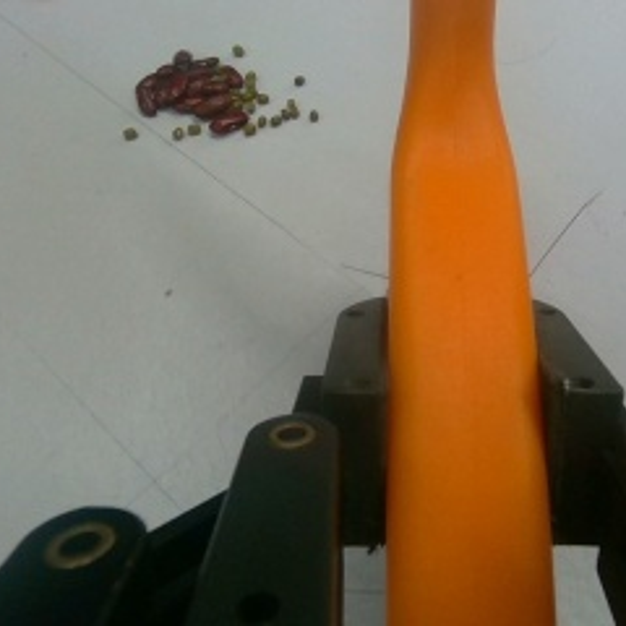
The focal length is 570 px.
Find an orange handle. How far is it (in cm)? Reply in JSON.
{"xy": [470, 567], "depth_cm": 7.2}
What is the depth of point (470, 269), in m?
0.092
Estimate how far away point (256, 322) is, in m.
0.198
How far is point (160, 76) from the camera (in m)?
0.255
